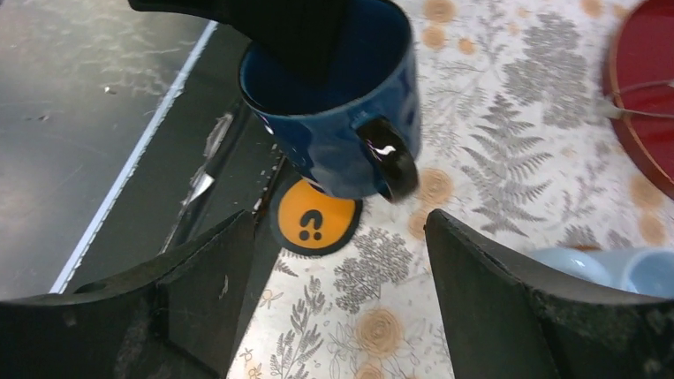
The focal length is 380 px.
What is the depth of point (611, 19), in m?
0.473
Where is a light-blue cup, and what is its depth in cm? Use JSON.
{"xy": [654, 272], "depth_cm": 31.2}
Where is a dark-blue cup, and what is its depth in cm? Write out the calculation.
Pixel: (342, 123)
Endpoints: (251, 108), (418, 93)
Apparent size = √((418 − 251)² + (108 − 93)²) = 168 px
Actual size ≈ 8.1 cm
Distance = focal length × actual size / apparent size = 380 × 8.1 / 168 = 18.3 cm
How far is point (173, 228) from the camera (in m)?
0.341
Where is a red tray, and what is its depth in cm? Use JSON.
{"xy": [662, 42], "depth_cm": 46.6}
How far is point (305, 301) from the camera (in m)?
0.338
